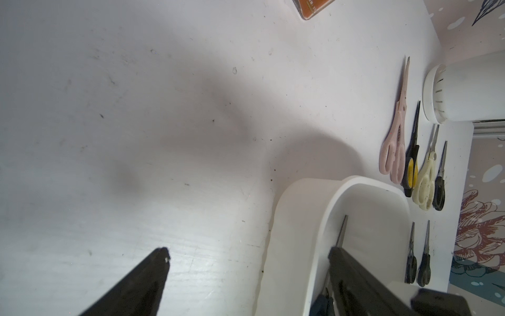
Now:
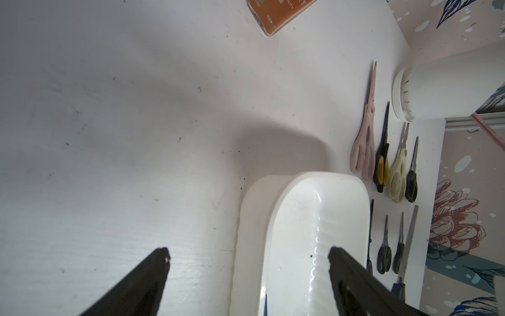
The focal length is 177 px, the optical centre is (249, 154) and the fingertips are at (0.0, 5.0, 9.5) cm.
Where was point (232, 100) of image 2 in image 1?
[267, 84]
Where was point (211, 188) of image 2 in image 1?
[242, 176]
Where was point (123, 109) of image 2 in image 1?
[159, 84]
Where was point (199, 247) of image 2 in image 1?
[227, 240]
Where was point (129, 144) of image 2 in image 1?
[162, 122]
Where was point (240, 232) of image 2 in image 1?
[274, 231]
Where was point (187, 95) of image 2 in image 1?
[222, 75]
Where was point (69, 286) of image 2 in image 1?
[95, 271]
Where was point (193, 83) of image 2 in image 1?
[229, 63]
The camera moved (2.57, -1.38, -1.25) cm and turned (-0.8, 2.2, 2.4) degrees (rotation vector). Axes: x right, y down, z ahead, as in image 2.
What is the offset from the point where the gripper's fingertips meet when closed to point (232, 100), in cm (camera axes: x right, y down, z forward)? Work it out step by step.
In image 1: (267, 84)
Lens distortion: small
With the camera's turn undone = (267, 84) rotated by (0.8, -2.2, -2.4) degrees = (257, 81)
Disparity in x = 257 − 232 = 25 px
Pixels from centre = 257 − 249 = 8 px
Depth = (focal length × move right − pixels from centre × move ahead) / disparity = (177 × 2.57 − 8 × (-1.25)) / 25 = (454.89 − (-10)) / 25 = 464.89 / 25 = 18.6 cm
Right of the camera ≈ -1.8 cm
Down from the camera ≈ -5.3 cm
Offset = (right, down, depth) − fingertips = (-1.8, -5.3, 18.6) − (0.0, 5.0, 9.5) = (-1.8, -10.3, 9.1) cm
Is that point where the fingertips would close? no
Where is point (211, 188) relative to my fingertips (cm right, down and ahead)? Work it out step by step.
In image 1: (242, 176)
Lens distortion: small
With the camera's turn undone = (242, 176) rotated by (0.8, -2.2, -2.4) degrees = (236, 174)
Disparity in x = 236 − 211 = 25 px
Pixels from centre = 236 − 249 = -13 px
Depth = (focal length × move right − pixels from centre × move ahead) / disparity = (177 × 2.57 − (-13) × (-1.25)) / 25 = (454.89 − 16.25) / 25 = 438.64 / 25 = 17.5 cm
Right of the camera ≈ -3.7 cm
Down from the camera ≈ 3.1 cm
Offset = (right, down, depth) − fingertips = (-3.7, 3.1, 17.5) − (0.0, 5.0, 9.5) = (-3.7, -1.9, 8.0) cm
Is that point where the fingertips would close? no
